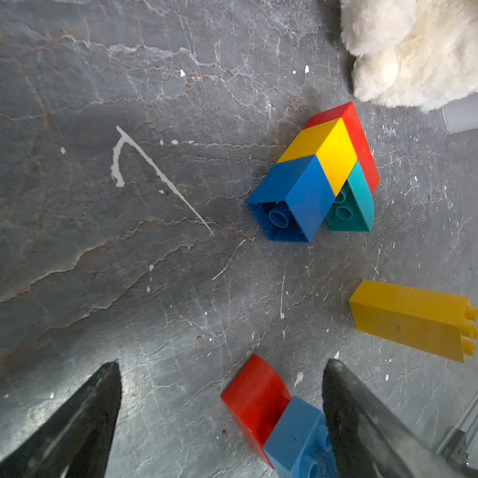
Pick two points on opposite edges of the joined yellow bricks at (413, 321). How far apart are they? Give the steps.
Physical size ≈ 4.4 cm
Opposite edges: (406, 345), (424, 290)
Size in pixels = sqrt((424 - 406)^2 + (345 - 290)^2) = 58 px
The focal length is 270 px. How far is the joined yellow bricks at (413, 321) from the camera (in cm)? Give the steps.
Distance = focal length * physical size / size in pixels = 270 * 4.4 / 58 = 20.5 cm
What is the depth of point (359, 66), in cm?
22.4
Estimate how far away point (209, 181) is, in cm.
15.1
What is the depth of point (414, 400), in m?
0.340
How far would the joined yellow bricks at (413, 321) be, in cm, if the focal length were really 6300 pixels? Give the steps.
Distance = focal length * physical size / size in pixels = 6300 * 4.4 / 58 = 477.9 cm
